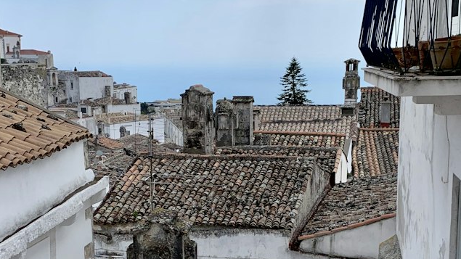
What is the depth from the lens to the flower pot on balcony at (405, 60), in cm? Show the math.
Edges: (391, 50), (419, 50)
Actual span parallel to the image plane ≈ 20.0 cm
Apparent span = 419 - 391 = 28 px
Focal length ≈ 720 px
Distance = focal length × actual span / apparent span = 720 × 20.0 / 28 = 514.3 cm
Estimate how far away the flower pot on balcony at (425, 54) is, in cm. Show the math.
Edges: (424, 40), (426, 72)
Actual span parallel to the image plane ≈ 22.8 cm
Apparent span = √((426 - 424)² + (72 - 40)²) = 32 px
Distance = focal length × actual span / apparent span = 720 × 22.8 / 32 = 513.0 cm
